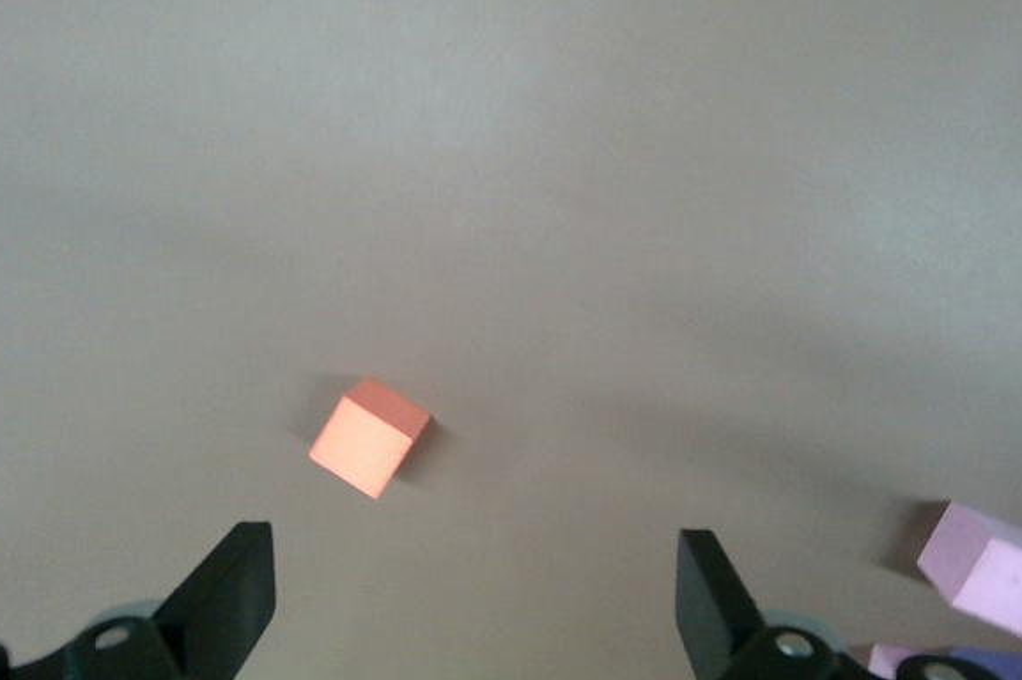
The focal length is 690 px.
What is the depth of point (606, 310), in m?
0.55
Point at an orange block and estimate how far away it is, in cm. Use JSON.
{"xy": [374, 425], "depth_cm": 52.0}
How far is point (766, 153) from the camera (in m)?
0.51
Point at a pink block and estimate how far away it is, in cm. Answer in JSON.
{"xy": [992, 571], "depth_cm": 49.0}
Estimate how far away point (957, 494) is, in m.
0.54
